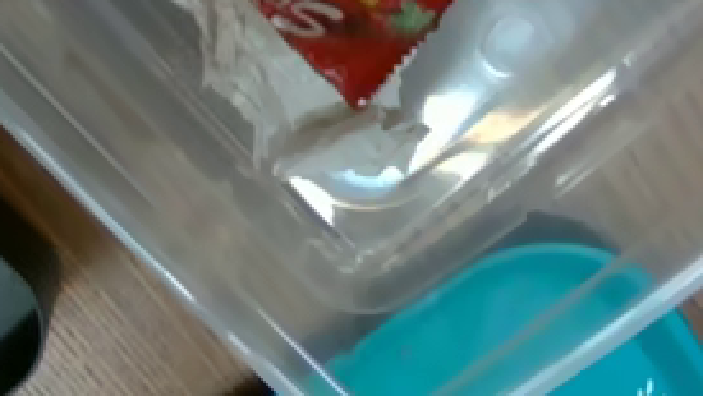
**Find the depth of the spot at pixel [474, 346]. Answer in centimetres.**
It's about 27.7 cm away.

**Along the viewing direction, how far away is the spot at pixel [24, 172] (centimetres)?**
Estimated at 26.2 cm.

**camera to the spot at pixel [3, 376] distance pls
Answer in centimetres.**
Close to 27.2 cm.

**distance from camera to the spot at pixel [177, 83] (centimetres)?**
The camera is 25.4 cm from the spot at pixel [177, 83].

